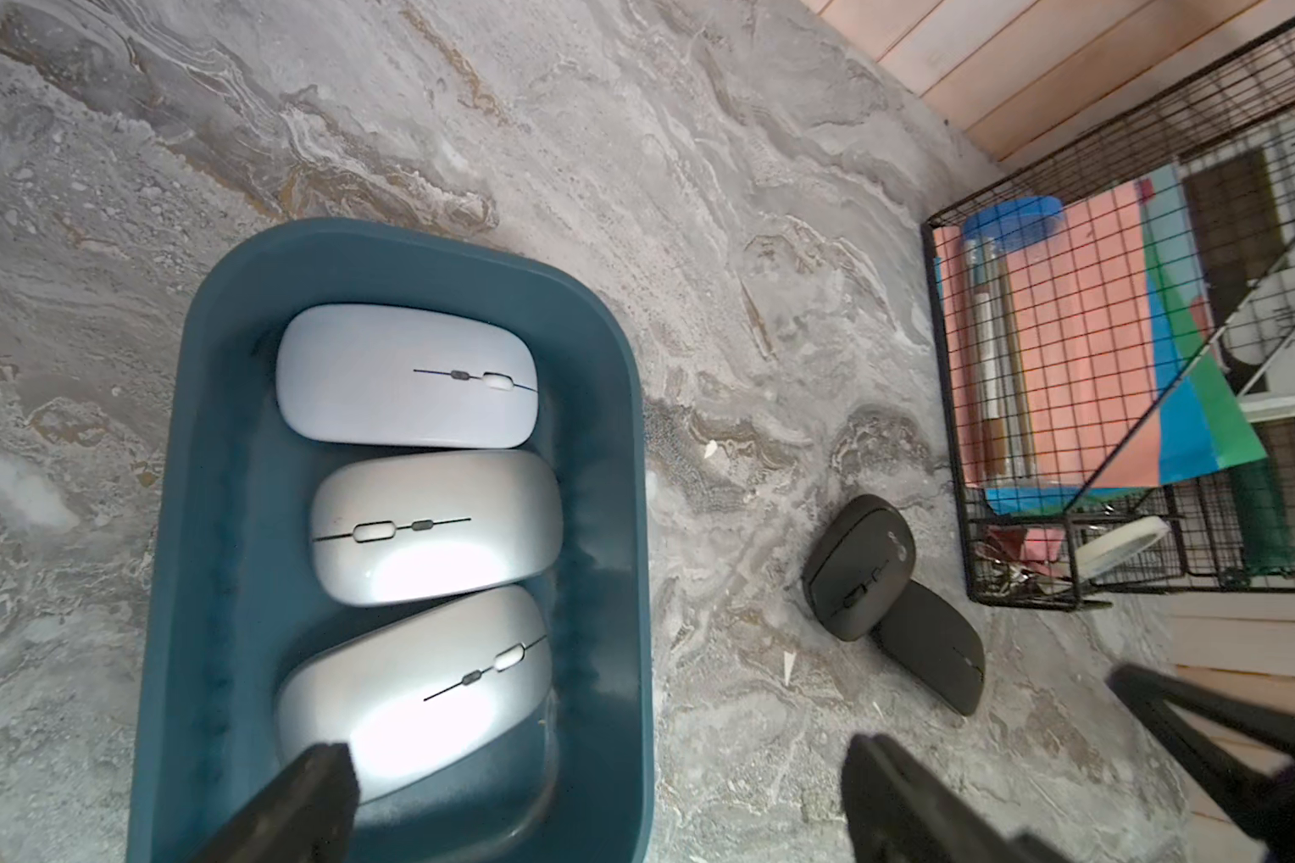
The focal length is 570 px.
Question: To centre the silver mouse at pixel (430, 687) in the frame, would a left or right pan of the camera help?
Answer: left

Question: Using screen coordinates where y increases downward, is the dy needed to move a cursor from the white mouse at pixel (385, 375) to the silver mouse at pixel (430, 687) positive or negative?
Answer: positive

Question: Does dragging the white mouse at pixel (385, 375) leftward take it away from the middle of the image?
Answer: yes

